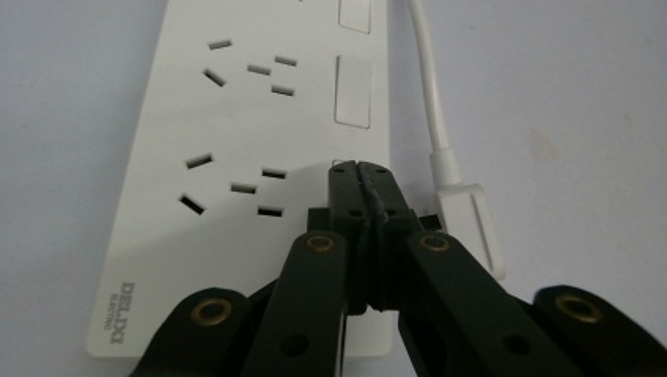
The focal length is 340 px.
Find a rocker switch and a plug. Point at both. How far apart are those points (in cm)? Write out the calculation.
Rocker switch: at (354, 88), depth ≈ 13.3 cm
Plug: at (474, 214), depth ≈ 12.1 cm
Offset in the image plane ≈ 6.4 cm
Depth offset = 13.3 - 12.1 = 1.2 cm
Distance = sqrt(offset in the image plane^2 + depth offset^2) = sqrt(6.4^2 + 1.2^2) = 6.5 cm
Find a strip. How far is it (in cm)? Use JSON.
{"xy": [238, 118], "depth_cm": 11.5}
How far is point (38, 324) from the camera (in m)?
0.102
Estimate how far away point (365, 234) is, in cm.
8.2
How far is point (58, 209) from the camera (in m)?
0.112
